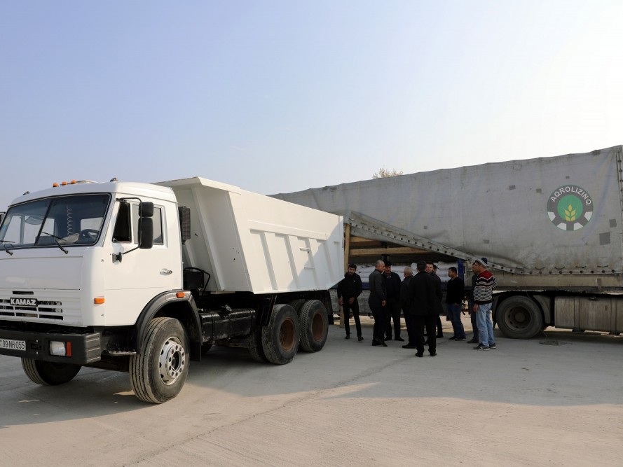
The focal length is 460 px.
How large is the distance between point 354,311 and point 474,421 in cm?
550

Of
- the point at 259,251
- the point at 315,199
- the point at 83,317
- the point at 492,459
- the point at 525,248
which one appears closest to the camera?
the point at 492,459

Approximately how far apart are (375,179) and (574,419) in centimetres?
796

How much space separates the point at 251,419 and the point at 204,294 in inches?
102

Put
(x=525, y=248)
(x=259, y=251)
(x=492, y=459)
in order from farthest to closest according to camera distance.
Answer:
1. (x=525, y=248)
2. (x=259, y=251)
3. (x=492, y=459)

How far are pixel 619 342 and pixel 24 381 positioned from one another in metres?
11.3

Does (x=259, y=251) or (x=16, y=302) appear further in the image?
(x=259, y=251)

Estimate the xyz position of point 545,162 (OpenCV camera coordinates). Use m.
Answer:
(4.97, -1.52, 9.96)

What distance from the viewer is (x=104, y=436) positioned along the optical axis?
4.33 m

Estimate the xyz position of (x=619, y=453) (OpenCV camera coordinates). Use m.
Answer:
(2.56, 1.83, 3.91)

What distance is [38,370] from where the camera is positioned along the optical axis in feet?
19.5

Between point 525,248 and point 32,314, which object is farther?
point 525,248

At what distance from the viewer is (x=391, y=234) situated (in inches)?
465

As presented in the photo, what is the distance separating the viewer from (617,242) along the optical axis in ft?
30.5

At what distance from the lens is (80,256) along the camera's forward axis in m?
4.69

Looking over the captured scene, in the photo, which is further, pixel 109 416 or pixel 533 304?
pixel 533 304

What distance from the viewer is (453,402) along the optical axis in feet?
17.6

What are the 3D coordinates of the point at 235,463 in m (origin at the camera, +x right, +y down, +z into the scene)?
(-0.62, 1.85, 3.70)

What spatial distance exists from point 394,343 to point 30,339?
7078 millimetres

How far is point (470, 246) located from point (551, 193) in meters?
2.00

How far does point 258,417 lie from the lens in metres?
4.86

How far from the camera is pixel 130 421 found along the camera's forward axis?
188 inches

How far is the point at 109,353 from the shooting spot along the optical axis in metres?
4.88
